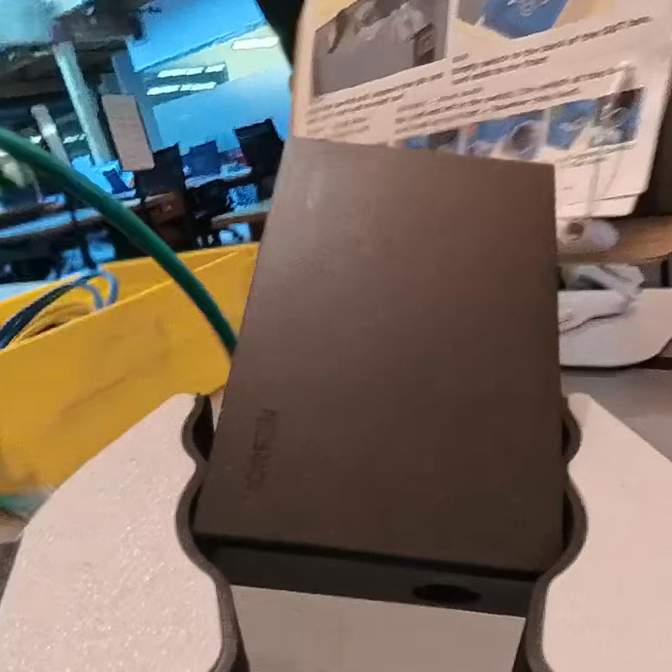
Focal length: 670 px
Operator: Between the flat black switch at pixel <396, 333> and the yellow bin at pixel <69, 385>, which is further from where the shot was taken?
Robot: the yellow bin
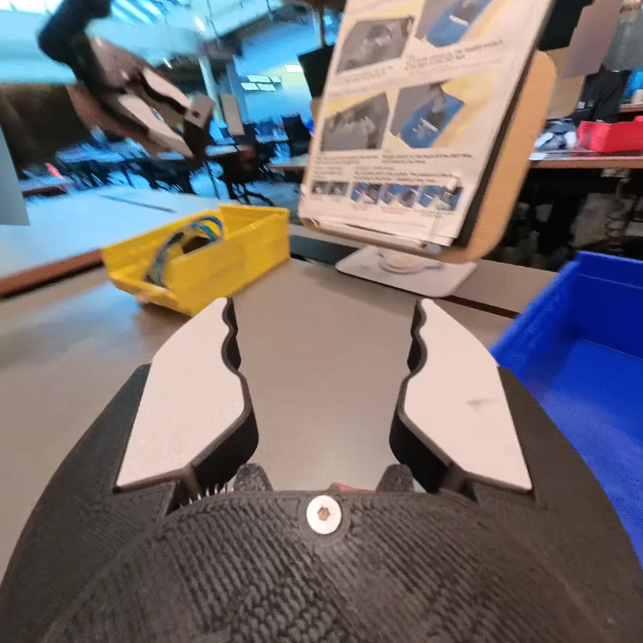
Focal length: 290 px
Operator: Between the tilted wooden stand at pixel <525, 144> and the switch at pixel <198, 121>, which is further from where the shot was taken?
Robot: the switch
